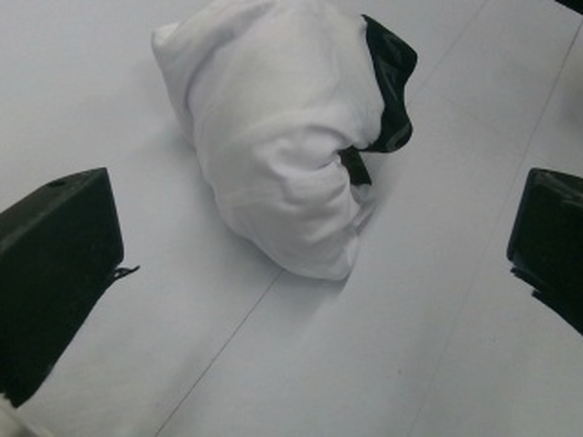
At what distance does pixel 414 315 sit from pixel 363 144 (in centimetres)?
9.8

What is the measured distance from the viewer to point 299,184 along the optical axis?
0.515ft

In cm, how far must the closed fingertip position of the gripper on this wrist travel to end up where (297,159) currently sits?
5.3

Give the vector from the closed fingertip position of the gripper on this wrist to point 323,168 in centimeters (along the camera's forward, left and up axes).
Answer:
(5.3, -0.9, 1.6)

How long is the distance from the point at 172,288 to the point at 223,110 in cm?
8.8

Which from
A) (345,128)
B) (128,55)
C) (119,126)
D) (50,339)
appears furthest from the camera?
(128,55)

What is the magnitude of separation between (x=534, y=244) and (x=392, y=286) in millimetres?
139

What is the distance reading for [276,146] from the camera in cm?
15.7

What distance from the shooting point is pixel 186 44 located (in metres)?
0.188

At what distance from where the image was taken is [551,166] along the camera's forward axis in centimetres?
29.8

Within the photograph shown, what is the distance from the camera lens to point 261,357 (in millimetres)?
184

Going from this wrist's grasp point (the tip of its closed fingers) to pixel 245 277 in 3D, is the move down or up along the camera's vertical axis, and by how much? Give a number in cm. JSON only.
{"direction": "down", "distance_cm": 3.5}

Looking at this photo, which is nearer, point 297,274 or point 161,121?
point 297,274

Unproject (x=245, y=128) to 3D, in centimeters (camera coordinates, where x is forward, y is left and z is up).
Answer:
(16.2, 1.9, 3.7)

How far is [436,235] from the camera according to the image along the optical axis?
24.1cm

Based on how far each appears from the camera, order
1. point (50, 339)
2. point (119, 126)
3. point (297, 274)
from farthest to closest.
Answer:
1. point (119, 126)
2. point (297, 274)
3. point (50, 339)

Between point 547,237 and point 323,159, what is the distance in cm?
9.4

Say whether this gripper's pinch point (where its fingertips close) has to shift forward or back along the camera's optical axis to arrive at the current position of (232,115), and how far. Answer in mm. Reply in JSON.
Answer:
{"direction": "forward", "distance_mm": 59}

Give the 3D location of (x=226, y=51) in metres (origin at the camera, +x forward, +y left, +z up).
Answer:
(0.180, 0.030, 0.076)

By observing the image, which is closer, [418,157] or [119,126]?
[119,126]

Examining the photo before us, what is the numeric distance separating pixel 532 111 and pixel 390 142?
0.681ft

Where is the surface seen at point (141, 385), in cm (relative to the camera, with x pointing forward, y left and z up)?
(16.7, 6.4, -7.1)

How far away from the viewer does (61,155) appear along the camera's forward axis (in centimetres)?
21.1

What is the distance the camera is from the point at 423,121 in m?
0.289

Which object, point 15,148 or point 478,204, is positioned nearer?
point 15,148

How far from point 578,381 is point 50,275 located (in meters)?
0.260

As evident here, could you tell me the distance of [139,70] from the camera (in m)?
0.254
